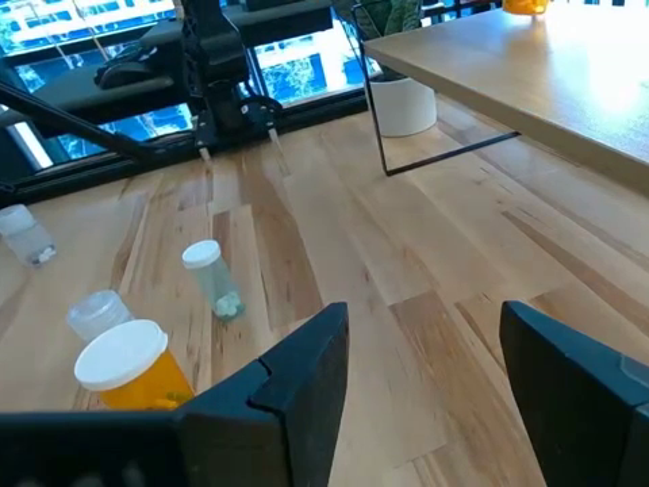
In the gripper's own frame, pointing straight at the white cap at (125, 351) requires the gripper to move down.
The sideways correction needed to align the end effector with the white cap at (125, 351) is 15.4 centimetres to the left.
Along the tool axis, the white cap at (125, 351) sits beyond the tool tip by 10.6 centimetres.
